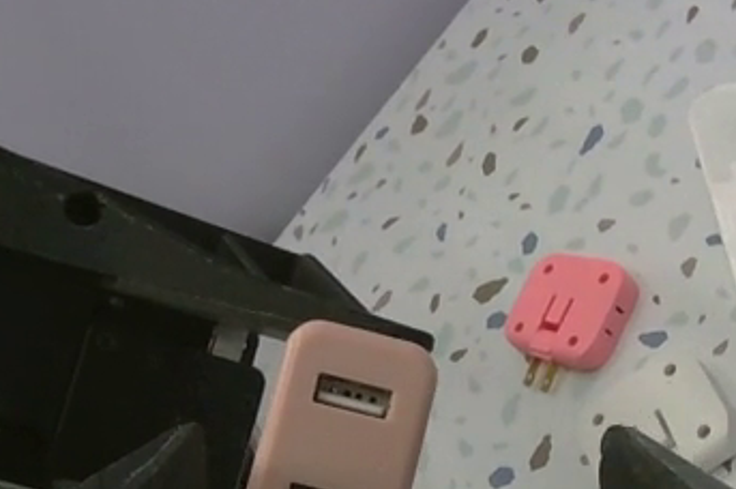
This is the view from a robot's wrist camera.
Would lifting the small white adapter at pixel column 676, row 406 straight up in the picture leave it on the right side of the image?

yes

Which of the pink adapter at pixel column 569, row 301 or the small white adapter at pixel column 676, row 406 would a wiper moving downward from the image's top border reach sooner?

the pink adapter

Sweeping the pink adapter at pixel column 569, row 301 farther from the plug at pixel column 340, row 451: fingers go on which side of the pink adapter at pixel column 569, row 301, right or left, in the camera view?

left

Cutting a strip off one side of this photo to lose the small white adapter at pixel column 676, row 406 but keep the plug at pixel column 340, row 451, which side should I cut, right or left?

right

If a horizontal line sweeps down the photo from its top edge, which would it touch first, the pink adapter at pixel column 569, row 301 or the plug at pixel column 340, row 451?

the pink adapter

